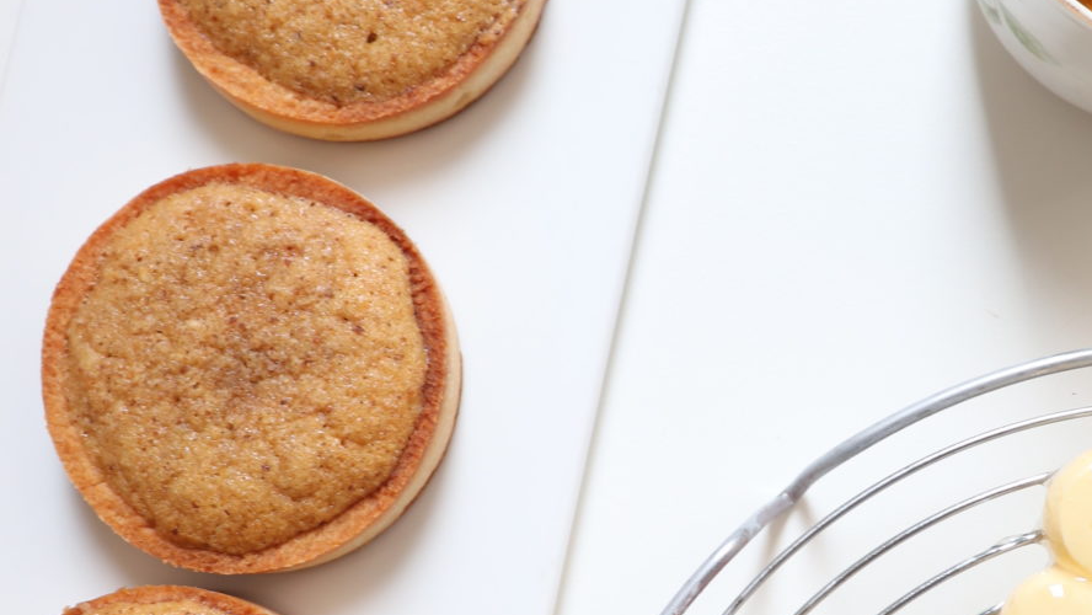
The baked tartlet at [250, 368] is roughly 3.0 inches across.
